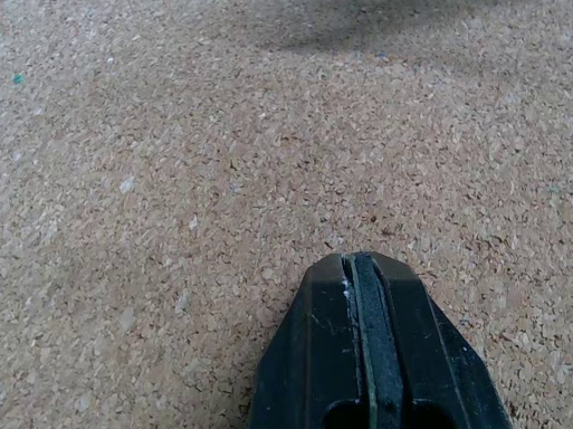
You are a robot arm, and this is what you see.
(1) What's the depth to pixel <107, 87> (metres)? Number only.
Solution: 0.146
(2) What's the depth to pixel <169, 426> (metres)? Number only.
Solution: 0.091
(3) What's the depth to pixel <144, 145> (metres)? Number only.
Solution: 0.131
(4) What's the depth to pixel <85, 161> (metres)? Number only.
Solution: 0.131
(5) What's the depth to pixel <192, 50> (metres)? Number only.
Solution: 0.150
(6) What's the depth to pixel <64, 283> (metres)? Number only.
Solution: 0.111
